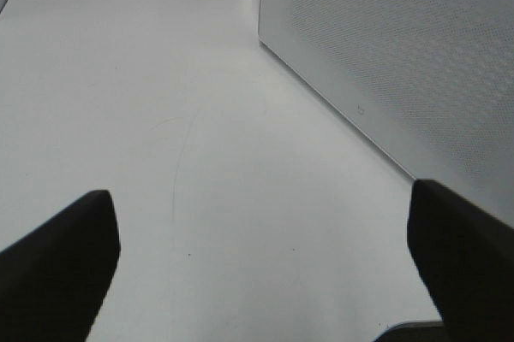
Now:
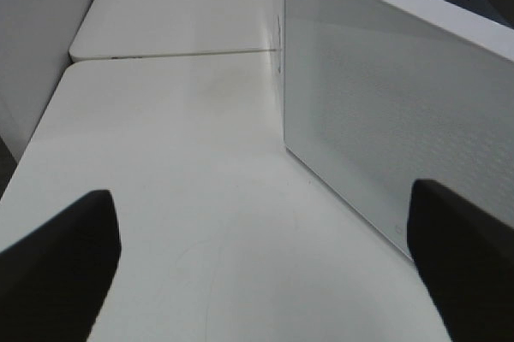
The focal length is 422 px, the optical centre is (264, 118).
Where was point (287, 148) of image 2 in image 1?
[261, 41]
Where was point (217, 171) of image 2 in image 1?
[189, 59]
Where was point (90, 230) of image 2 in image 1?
on the gripper
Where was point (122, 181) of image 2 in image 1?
[93, 63]
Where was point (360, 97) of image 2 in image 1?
out of view
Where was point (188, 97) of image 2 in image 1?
out of view
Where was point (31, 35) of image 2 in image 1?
out of view
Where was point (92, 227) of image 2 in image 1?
on the gripper
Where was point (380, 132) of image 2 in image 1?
[352, 8]
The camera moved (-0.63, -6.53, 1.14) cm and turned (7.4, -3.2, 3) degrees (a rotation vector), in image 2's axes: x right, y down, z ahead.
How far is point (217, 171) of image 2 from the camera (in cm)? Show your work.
Same point in image 1: (189, 59)
Lens distortion: small
Corrected for the turn = (189, 59) rotated by (-7.4, 3.2, -3) degrees = (212, 117)
Disparity in y = 117 − 171 = -54 px
Pixels from centre = 117 − 118 = -1 px
Depth = (focal length × move down − pixels from centre × move ahead) / disparity = (422 × (-6.53) − (-1) × 1.14) / (-54) = (-2755.66 − (-1.14)) / (-54) = -2754.52 / (-54) = 51.0 cm
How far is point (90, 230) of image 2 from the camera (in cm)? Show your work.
Same point in image 1: it moves with the camera, so can't triangulate
Depth ≈ 10.4 cm
